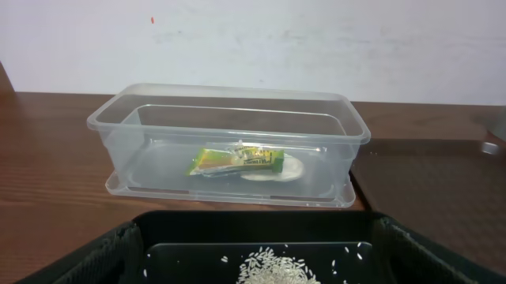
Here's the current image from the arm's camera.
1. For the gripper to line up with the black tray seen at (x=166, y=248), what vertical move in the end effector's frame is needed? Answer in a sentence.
From the hand camera's perspective, the black tray seen at (x=166, y=248) is offset from the gripper centerline by 14.4 centimetres down.
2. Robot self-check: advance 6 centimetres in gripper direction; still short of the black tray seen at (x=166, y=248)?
yes
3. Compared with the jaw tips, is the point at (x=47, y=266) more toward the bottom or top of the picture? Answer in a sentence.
The point at (x=47, y=266) is nearer the bottom of the picture than the jaw tips.
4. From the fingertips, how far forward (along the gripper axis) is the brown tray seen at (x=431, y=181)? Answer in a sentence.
Looking down the gripper's axis, the fingertips are behind the brown tray seen at (x=431, y=181) by 23.9 centimetres.
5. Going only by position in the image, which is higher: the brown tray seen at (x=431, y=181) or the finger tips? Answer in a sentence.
In the image, the brown tray seen at (x=431, y=181) appears higher than the finger tips.
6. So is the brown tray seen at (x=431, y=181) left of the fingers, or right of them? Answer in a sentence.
Measured against the claw, the brown tray seen at (x=431, y=181) lies right.
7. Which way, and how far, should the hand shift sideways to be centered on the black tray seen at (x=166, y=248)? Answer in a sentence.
The side offset from the fingertips to the black tray seen at (x=166, y=248) works out to 9.2 centimetres to the left.
